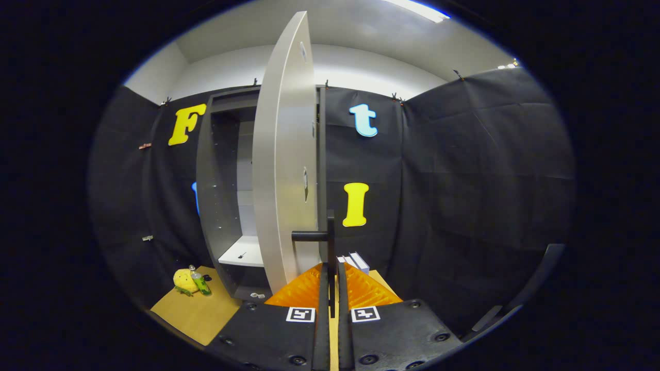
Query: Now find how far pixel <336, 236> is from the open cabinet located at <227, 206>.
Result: Approximately 24.6 inches
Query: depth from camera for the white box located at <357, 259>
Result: Approximately 23.6 inches
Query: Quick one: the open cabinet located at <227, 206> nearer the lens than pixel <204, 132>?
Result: No
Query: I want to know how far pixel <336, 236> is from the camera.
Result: Approximately 37.4 inches
